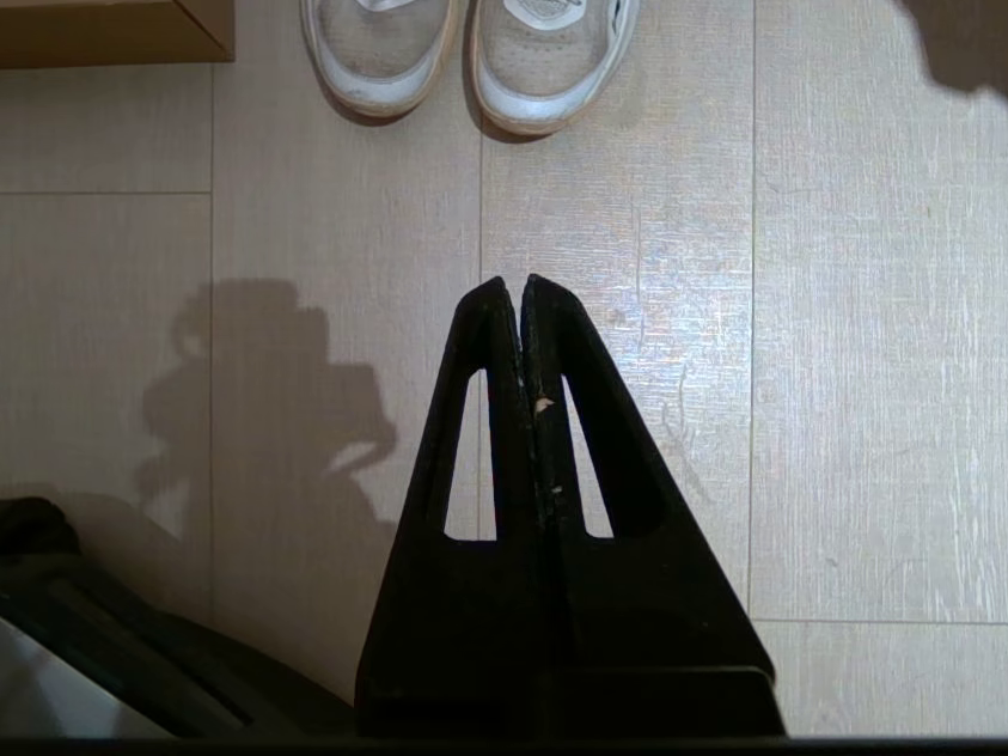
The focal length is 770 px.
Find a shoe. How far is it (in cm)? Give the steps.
Position in the image: (559, 4)
Edges: (476, 14), (636, 14)
Size in pixels = 636 − 476 = 160 px
Physical size ≈ 11.3 cm
Depth = focal length × physical size / size in pixels = 770 × 11.3 / 160 = 54.4 cm
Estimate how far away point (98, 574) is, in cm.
41.6
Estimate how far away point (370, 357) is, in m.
0.587
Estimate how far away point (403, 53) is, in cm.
52.9
